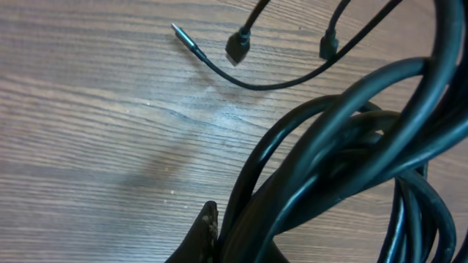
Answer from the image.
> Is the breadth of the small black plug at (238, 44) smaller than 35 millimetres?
yes
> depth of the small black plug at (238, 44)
258 millimetres
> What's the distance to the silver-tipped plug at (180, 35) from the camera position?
242 millimetres
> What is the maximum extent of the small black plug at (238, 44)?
36 millimetres
